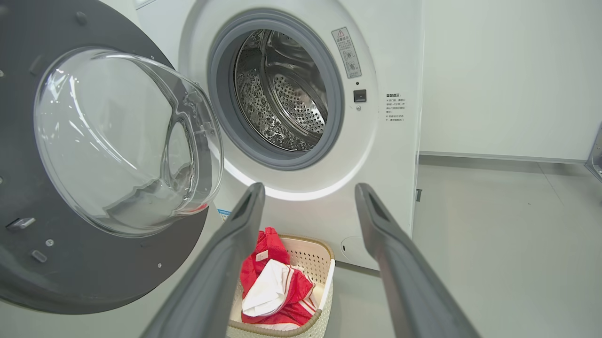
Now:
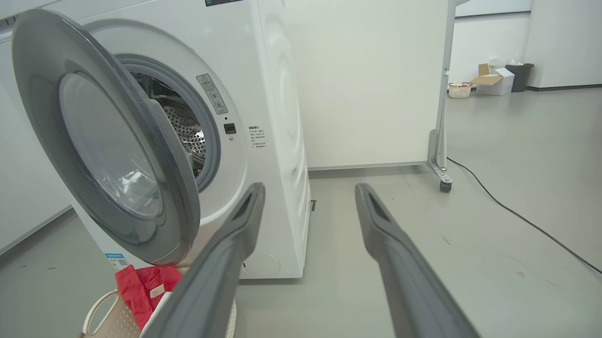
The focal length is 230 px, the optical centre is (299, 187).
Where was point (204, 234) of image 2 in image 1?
[311, 210]
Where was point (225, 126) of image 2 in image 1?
[355, 92]
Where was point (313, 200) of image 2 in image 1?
[419, 189]
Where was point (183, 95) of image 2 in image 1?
[313, 54]
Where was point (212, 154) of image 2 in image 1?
[333, 124]
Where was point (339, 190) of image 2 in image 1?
[456, 180]
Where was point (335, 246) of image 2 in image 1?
[449, 248]
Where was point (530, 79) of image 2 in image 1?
out of view
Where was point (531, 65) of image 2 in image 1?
out of view
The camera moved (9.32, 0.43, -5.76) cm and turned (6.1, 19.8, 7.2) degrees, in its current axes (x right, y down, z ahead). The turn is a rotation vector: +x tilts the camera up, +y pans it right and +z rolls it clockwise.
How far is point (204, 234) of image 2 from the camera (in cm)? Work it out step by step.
Match in image 1: (311, 210)
Lens distortion: small
Corrected for the turn = (311, 210) rotated by (-6.1, -19.8, -7.2) degrees = (234, 240)
Shift in x = 234 − 204 = 30 px
Pixels from centre = 234 − 299 = -65 px
Depth = (focal length × move right − pixels from centre × move ahead) / shift = (230 × 9.32 − (-65) × (-5.76)) / 30 = (2143.6 − 374.4) / 30 = 1769.2 / 30 = 59.0 cm
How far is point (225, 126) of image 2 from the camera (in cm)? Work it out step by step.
Match in image 1: (355, 92)
Lens distortion: small
Corrected for the turn = (355, 92) rotated by (-6.1, -19.8, -7.2) degrees = (264, 120)
Shift in x = 264 − 225 = 39 px
Pixels from centre = 264 − 299 = -35 px
Depth = (focal length × move right − pixels from centre × move ahead) / shift = (230 × 9.32 − (-35) × (-5.76)) / 39 = (2143.6 − 201.6) / 39 = 1942 / 39 = 49.8 cm
